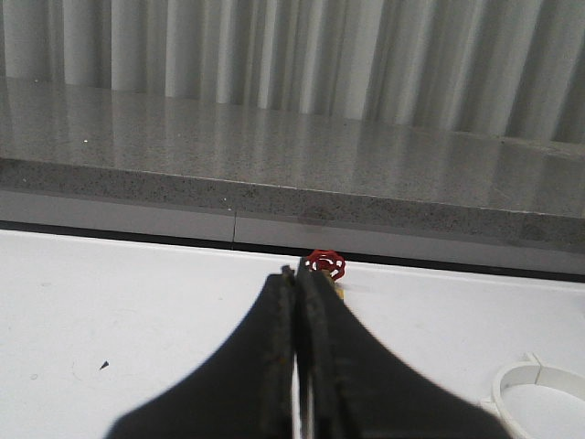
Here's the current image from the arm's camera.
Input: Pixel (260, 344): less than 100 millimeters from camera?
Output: Yes
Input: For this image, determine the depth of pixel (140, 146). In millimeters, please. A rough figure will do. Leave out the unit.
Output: 674
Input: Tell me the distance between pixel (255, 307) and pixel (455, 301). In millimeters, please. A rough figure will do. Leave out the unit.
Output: 499
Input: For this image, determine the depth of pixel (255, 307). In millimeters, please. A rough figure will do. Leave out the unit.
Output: 102
